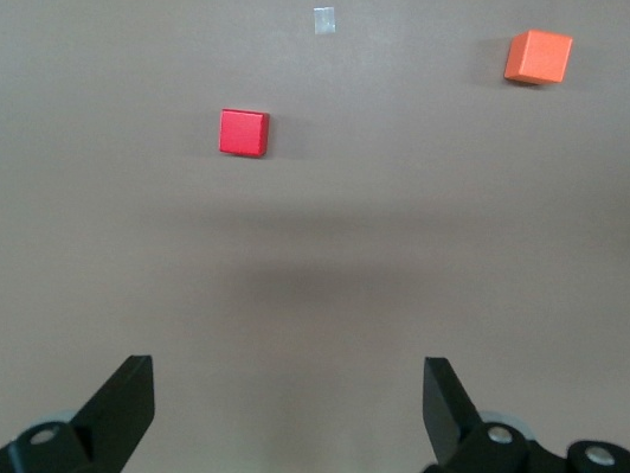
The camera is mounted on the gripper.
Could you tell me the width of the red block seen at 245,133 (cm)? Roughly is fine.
5cm
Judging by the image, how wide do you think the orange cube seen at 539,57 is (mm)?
64mm
